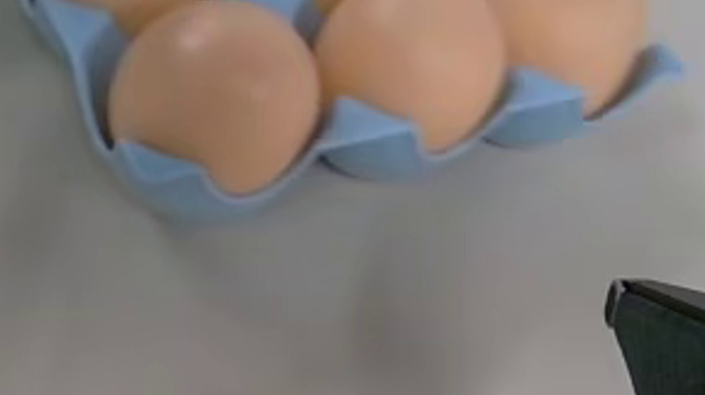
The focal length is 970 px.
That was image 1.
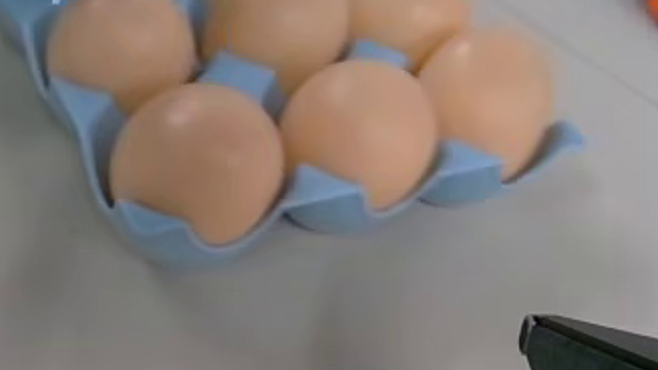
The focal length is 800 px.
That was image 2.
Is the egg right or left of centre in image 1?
Left.

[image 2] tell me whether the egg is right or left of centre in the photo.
Left.

